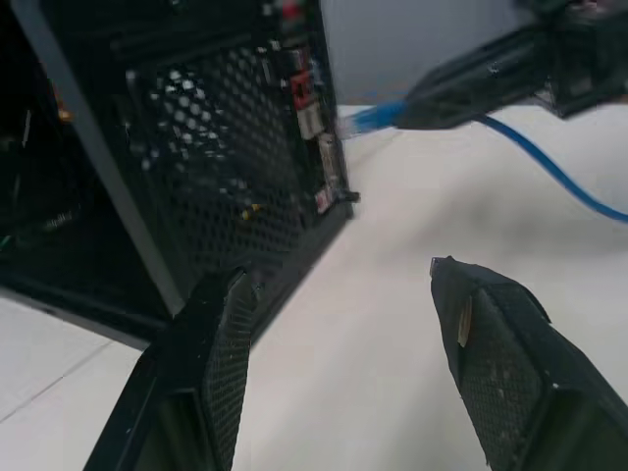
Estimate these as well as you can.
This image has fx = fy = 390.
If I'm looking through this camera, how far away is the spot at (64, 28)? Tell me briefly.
The distance between the lens and the spot at (64, 28) is 12.8 cm.
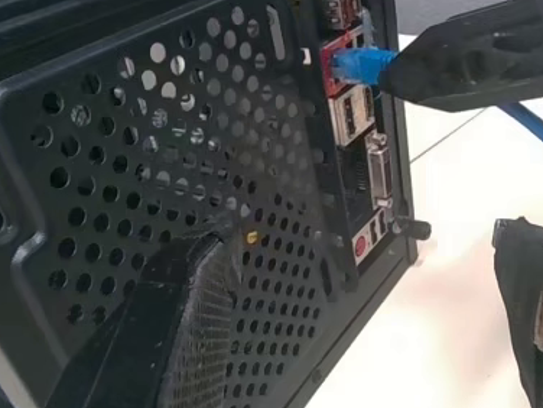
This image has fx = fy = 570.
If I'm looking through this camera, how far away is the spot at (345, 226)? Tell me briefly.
The distance between the lens and the spot at (345, 226) is 23.4 cm.
